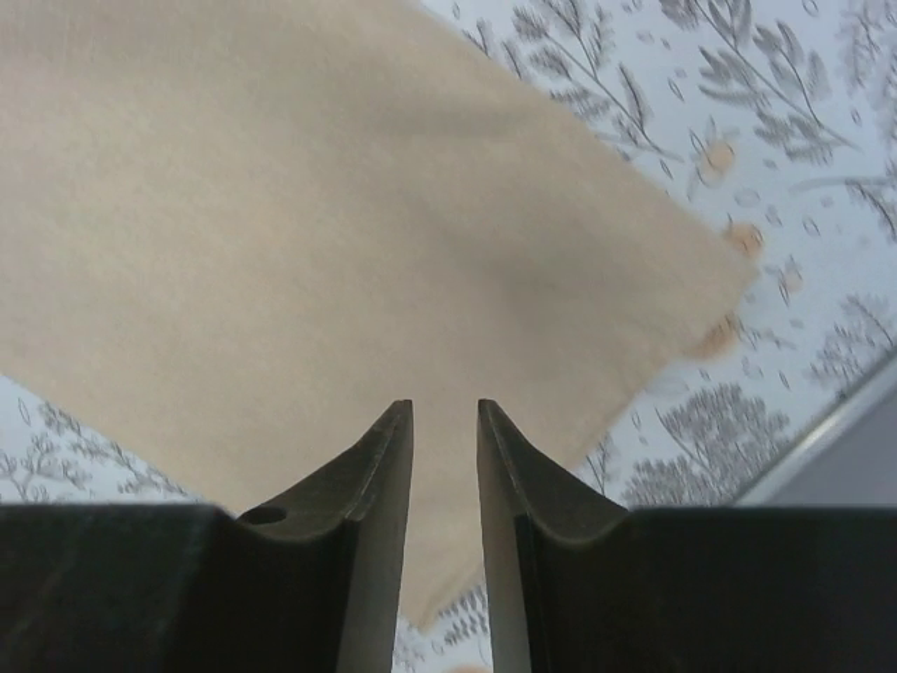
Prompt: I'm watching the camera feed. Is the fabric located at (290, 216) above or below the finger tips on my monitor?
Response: above

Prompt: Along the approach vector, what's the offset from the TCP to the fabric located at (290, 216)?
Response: 116 millimeters

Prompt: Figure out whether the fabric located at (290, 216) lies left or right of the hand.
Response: left

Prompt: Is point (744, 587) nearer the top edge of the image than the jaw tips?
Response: no

